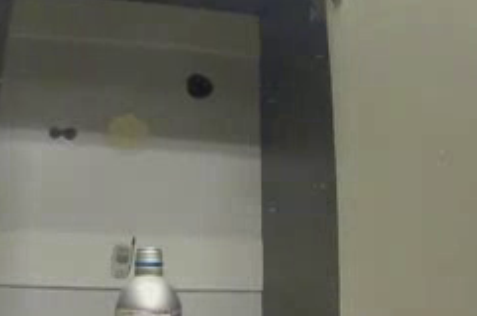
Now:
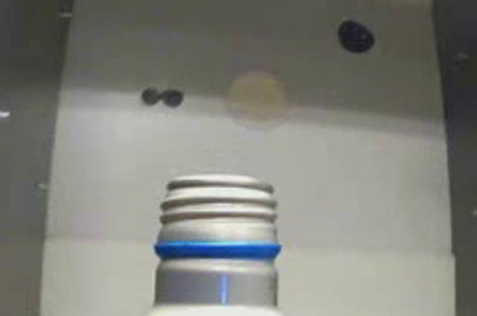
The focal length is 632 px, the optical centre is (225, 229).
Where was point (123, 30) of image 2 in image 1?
[36, 83]
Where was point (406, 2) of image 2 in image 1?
[240, 57]
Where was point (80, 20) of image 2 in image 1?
[7, 77]
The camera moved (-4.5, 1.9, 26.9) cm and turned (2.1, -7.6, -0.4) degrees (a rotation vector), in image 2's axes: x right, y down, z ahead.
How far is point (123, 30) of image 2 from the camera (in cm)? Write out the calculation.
Match in image 1: (36, 83)
Lens distortion: too large to triangulate
Depth by eye ≈ 53.1 cm
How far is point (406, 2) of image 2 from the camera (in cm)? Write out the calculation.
Match in image 1: (240, 57)
Lens distortion: too large to triangulate
Depth by eye ≈ 57.8 cm
